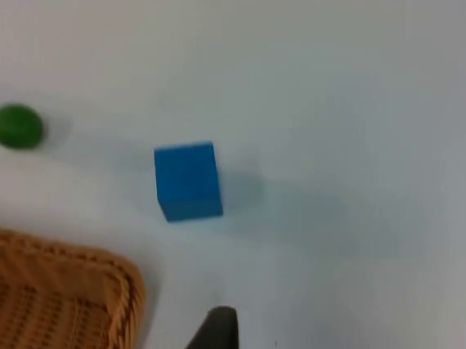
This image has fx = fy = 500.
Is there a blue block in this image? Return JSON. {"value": true}
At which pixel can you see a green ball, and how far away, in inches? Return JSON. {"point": [19, 127], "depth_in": 17.0}
